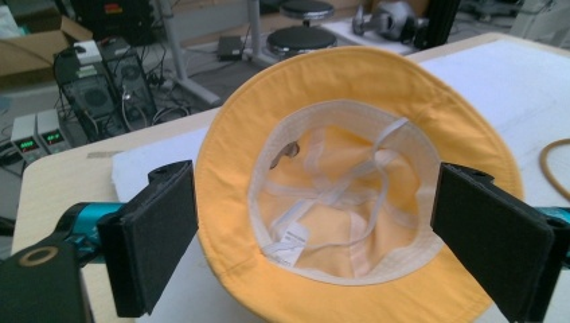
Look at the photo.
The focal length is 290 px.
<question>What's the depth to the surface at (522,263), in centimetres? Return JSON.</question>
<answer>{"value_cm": 6.4}</answer>
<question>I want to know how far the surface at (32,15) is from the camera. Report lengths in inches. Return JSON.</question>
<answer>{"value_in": 75.0}</answer>
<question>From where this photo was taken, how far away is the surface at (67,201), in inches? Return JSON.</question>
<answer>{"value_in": 12.2}</answer>
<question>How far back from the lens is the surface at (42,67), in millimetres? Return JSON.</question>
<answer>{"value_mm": 1775}</answer>
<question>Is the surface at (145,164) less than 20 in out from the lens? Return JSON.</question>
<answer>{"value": true}</answer>
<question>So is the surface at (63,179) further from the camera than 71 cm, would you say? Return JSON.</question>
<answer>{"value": false}</answer>
